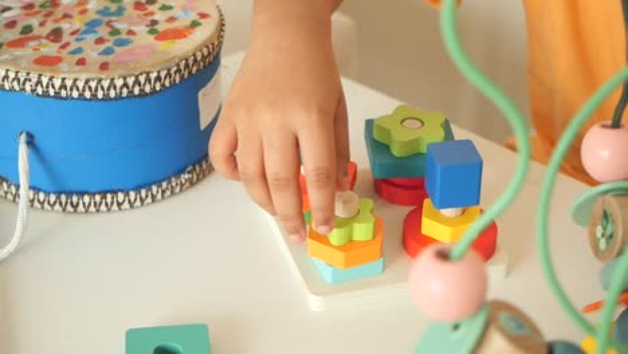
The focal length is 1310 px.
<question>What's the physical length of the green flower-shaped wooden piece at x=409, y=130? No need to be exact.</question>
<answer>3 centimeters</answer>
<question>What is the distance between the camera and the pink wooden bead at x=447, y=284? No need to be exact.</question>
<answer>42 centimeters</answer>
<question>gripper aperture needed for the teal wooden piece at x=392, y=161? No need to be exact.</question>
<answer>4 centimeters</answer>
